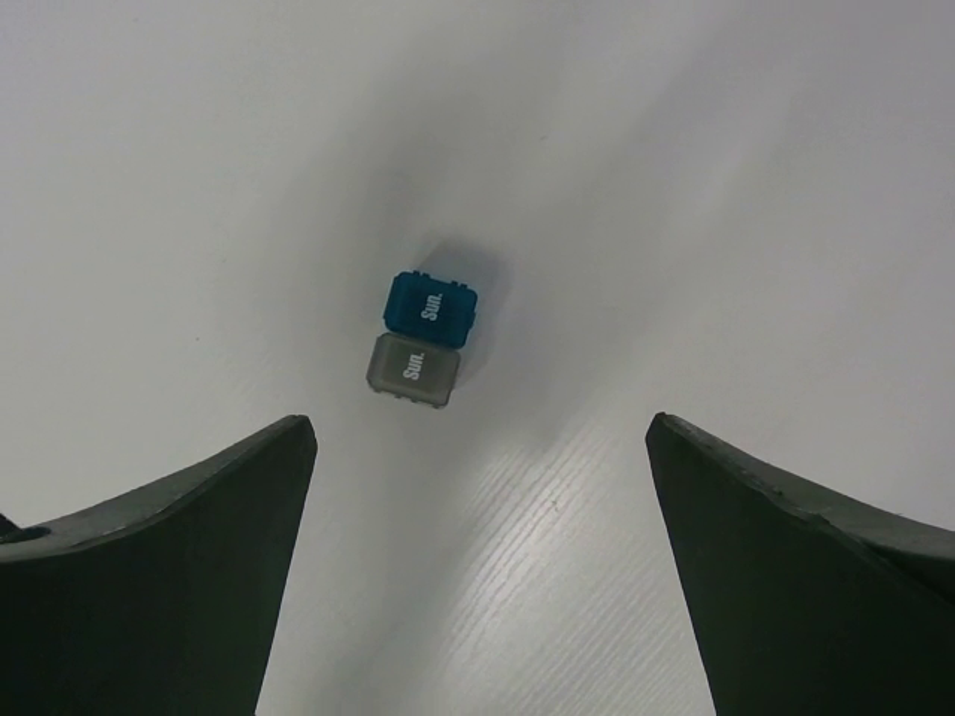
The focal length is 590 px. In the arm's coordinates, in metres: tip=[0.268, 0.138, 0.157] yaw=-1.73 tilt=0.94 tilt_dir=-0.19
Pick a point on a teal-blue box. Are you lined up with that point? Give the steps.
Teal-blue box: pixel (429, 309)
Spot straight below the gripper: (472, 411)
Gap right in the image ≈ -0.021 m
Gap up in the image ≈ 0.046 m
Image right, in the arm's axes = (cos(yaw), sin(yaw)) = (cos(-1.73), sin(-1.73)) = (-0.159, -0.987)
Image up, in the arm's axes = (-sin(yaw), cos(yaw)) = (0.987, -0.159)
Move = gap right × image right + gap up × image up = -0.021 × (-0.159, -0.987) + 0.046 × (0.987, -0.159) = (0.049, 0.013) m
New position = tip + move = (0.268, 0.138) + (0.049, 0.013) = (0.317, 0.151) m
Distance to move = √(0.049² + 0.013²) = 0.051 m
Lined up (within 0.02 m)? 0.051 ≥ 0.02, so no
